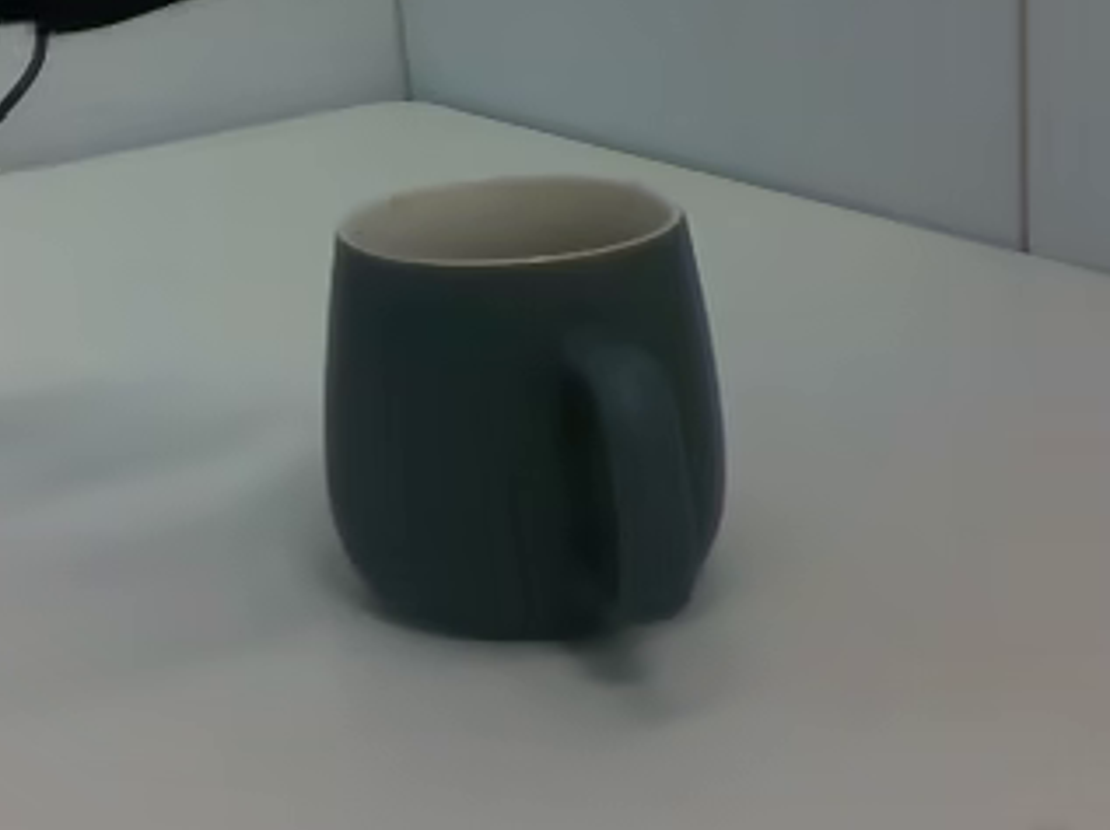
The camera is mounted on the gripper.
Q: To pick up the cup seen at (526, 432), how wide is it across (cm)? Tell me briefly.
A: Approximately 8.9 centimetres.
